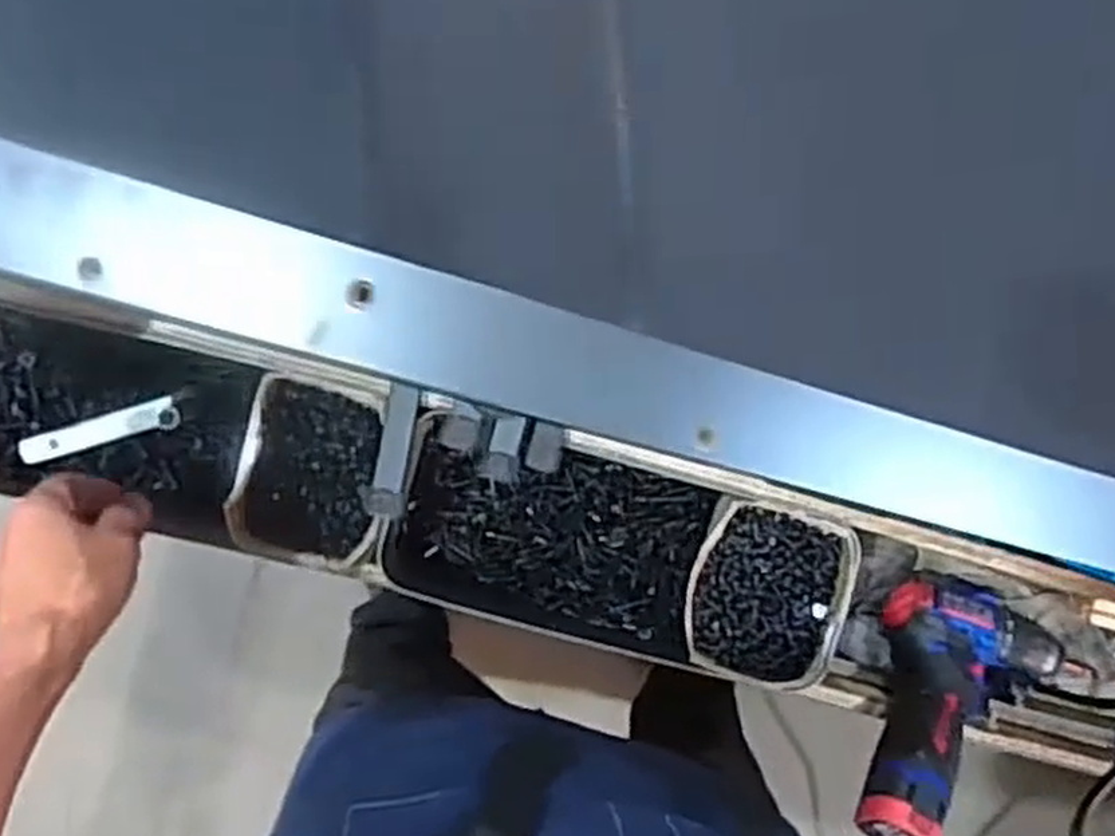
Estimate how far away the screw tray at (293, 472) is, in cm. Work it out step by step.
Opposite edges: (326, 385), (285, 561)
Actual span ≈ 12.4 cm
Span in the image = √((326 - 285)² + (561 - 385)²) = 181 px
Focal length ≈ 1040 px
Depth = focal length × actual span / span in the image = 1040 × 12.4 / 181 = 71.2 cm
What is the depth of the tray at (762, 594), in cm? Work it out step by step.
Opposite edges: (793, 511), (742, 681)
Actual span ≈ 12.3 cm
Span in the image = √((793 - 742)² + (681 - 511)²) = 177 px
Depth = focal length × actual span / span in the image = 1040 × 12.3 / 177 = 72.3 cm
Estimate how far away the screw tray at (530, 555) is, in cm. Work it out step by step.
Opposite edges: (388, 533), (684, 604)
Actual span ≈ 21.4 cm
Span in the image = √((684 - 388)² + (604 - 533)²) = 304 px
Depth = focal length × actual span / span in the image = 1040 × 21.4 / 304 = 73.2 cm
